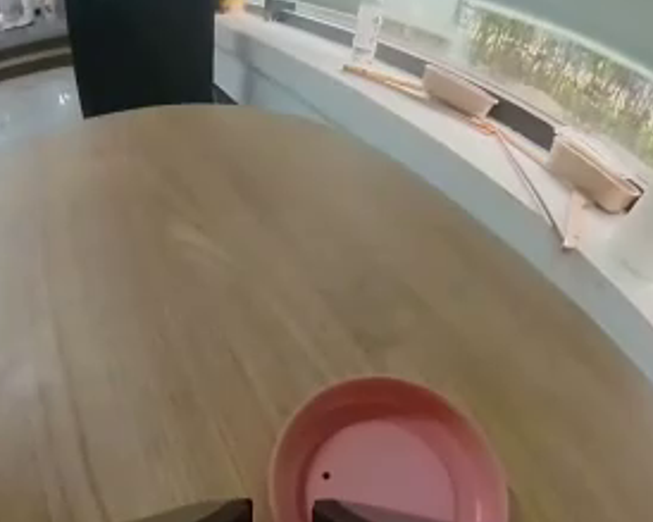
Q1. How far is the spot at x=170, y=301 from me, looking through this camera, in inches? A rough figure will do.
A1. 7in

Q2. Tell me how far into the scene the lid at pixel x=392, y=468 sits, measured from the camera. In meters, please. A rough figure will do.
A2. 0.12m

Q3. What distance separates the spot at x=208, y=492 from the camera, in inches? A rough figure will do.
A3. 4in

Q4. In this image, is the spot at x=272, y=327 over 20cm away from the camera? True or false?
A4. false

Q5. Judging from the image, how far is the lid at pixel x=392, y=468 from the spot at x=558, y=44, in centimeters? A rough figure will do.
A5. 95cm

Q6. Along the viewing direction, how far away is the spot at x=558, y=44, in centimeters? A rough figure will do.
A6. 70cm

